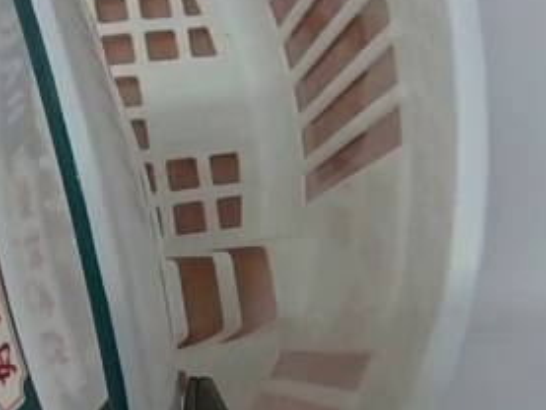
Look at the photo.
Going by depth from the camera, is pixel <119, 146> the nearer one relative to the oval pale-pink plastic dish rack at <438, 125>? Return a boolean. true
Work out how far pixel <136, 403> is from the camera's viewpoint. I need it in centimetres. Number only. 9.7
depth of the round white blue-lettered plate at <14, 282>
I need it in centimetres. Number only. 22.8
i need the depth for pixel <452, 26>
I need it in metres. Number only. 0.250
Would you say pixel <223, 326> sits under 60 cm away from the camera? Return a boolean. true
